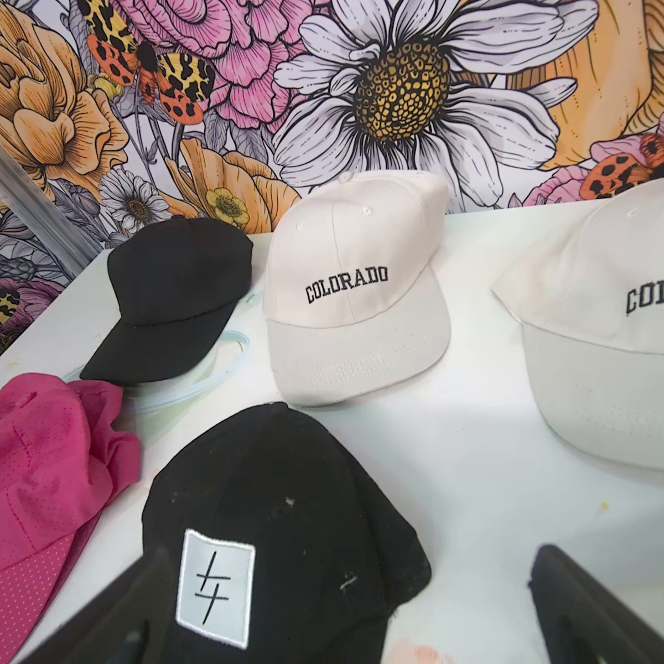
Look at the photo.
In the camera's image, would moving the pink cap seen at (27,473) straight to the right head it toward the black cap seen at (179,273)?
yes
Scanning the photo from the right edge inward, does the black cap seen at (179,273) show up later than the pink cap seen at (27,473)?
no
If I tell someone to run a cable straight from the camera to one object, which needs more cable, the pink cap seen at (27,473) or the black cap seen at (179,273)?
the black cap
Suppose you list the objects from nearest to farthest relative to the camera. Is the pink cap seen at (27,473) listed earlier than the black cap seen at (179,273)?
yes
